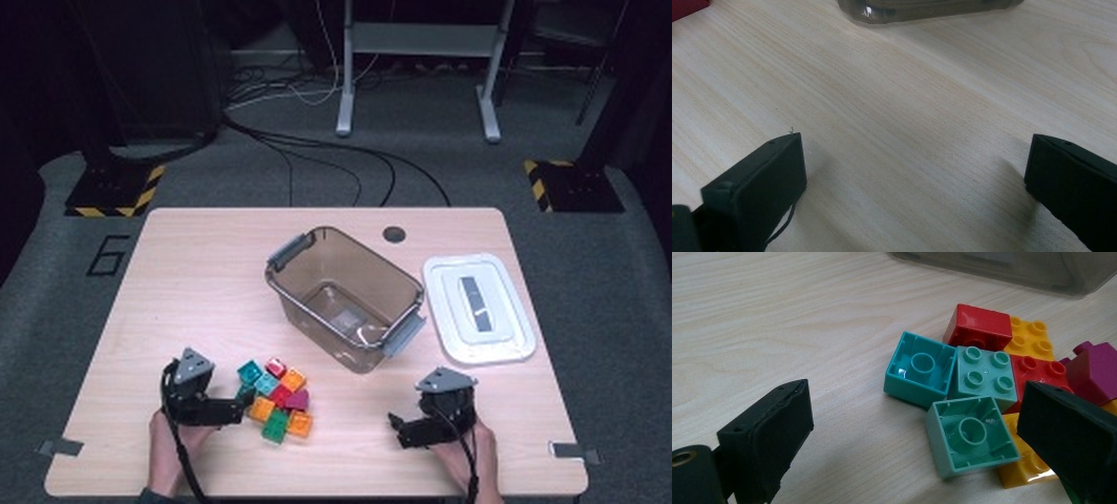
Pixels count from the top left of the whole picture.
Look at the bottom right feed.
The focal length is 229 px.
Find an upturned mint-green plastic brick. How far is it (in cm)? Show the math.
Location: (970, 435)
Opposite edges: (930, 443), (1003, 423)
Apparent size = sqrt((1003 - 930)**2 + (443 - 423)**2) = 76 px
Physical size ~ 3.6 cm
Depth = focal length * physical size / apparent size = 229 * 3.6 / 76 = 10.8 cm
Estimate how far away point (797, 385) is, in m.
0.082
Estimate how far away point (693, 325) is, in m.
0.145
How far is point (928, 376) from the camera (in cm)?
12.1
